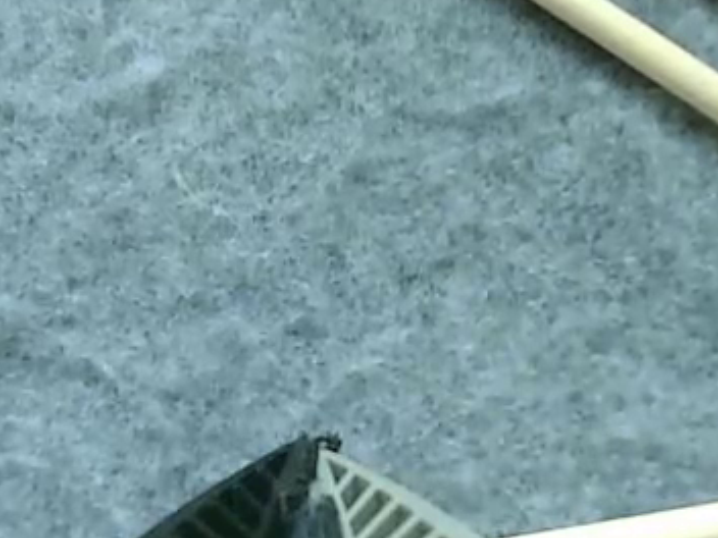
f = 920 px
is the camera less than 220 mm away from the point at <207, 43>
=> yes
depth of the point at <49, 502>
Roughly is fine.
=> around 134 mm
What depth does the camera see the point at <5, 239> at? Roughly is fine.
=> around 141 mm
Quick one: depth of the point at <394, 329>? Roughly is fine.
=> around 133 mm
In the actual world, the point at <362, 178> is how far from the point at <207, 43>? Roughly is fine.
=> around 32 mm
